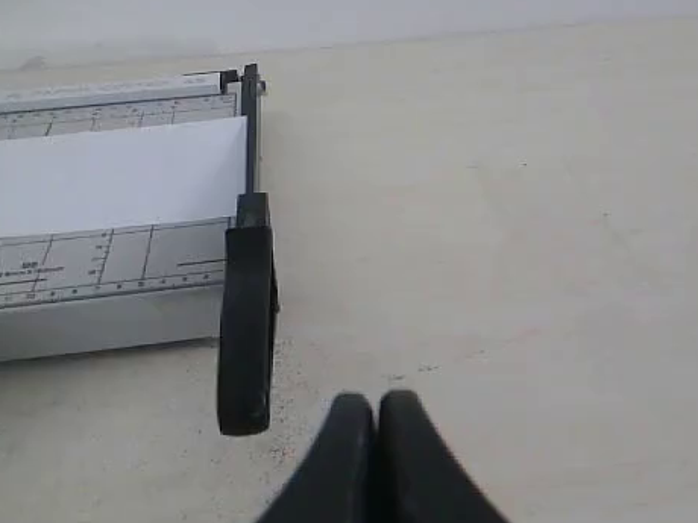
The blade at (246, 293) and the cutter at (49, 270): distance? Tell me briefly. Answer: Roughly 12.3 cm.
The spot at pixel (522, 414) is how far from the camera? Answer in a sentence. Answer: The depth is 32.2 cm.
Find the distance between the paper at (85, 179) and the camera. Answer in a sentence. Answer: The depth is 42.8 cm.
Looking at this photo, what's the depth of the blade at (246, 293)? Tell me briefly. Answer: Somewhere near 29.5 cm.
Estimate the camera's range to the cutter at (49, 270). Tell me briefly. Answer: 36.3 cm or so.
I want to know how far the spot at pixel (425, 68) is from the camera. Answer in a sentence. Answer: It's about 59.3 cm away.
